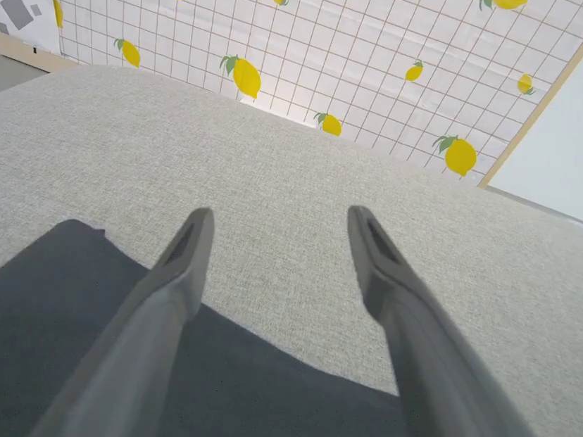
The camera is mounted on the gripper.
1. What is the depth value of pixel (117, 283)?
roughly 0.193 metres
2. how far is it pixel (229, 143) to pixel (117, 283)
roughly 0.182 metres
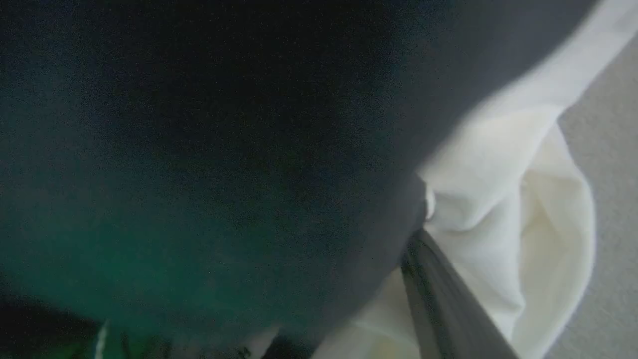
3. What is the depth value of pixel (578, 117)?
roughly 0.124 metres
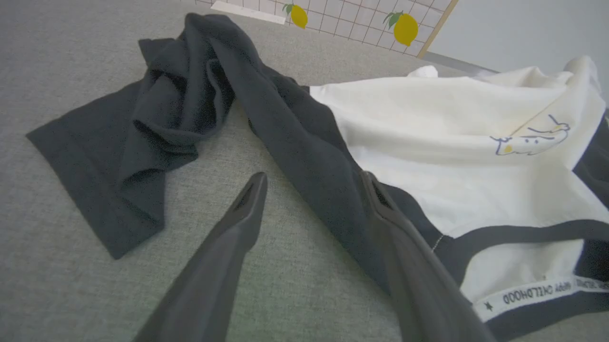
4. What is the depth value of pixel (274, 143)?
roughly 0.170 metres
